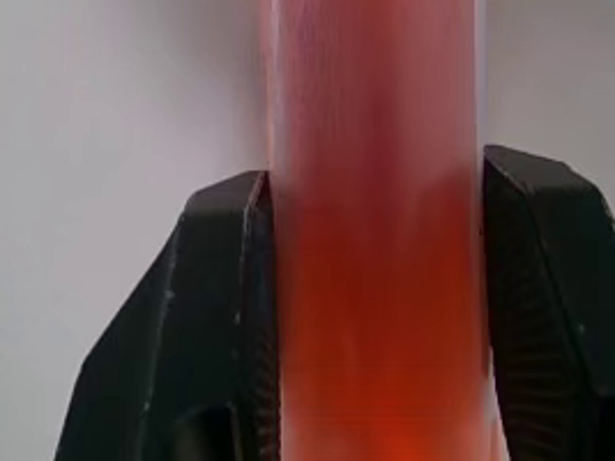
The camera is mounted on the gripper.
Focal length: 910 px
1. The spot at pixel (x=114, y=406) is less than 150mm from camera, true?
Yes
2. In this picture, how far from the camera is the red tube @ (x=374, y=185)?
92mm
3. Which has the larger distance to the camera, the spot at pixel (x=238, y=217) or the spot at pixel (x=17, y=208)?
The spot at pixel (x=17, y=208)
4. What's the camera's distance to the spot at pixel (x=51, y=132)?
120mm
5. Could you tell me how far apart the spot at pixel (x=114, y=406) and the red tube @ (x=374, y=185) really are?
37mm
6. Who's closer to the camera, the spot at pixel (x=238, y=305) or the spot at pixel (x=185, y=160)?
The spot at pixel (x=238, y=305)
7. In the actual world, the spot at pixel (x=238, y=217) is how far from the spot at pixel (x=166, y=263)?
11mm
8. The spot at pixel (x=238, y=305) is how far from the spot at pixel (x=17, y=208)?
57mm
